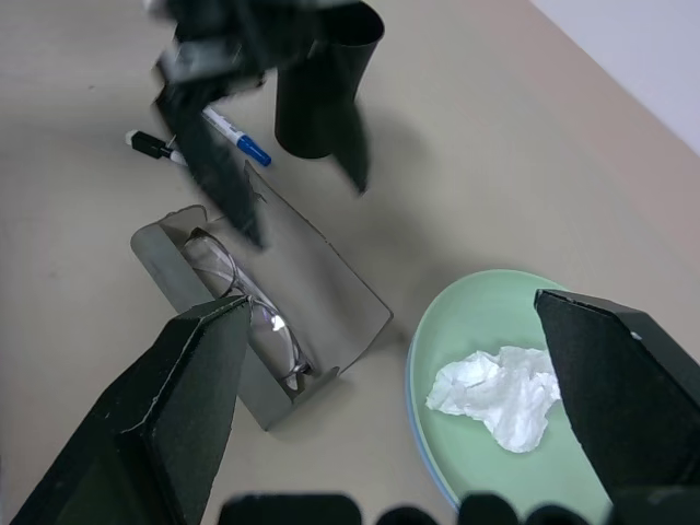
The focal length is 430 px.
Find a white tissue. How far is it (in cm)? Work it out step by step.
Location: (506, 391)
Endpoints: (447, 364), (546, 410)
Size in the image = √((546 - 447)² + (410 - 364)²) = 109 px
Physical size ≈ 7.1 cm
Distance from the camera = focal length · physical size / size in the image = 430 · 7.1 / 109 = 28.0 cm
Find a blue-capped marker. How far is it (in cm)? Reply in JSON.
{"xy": [244, 142], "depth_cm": 35.3}
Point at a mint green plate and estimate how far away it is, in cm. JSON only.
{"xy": [482, 312], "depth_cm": 31.5}
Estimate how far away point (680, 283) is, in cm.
41.1
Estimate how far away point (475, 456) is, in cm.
26.1
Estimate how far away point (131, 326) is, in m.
0.262
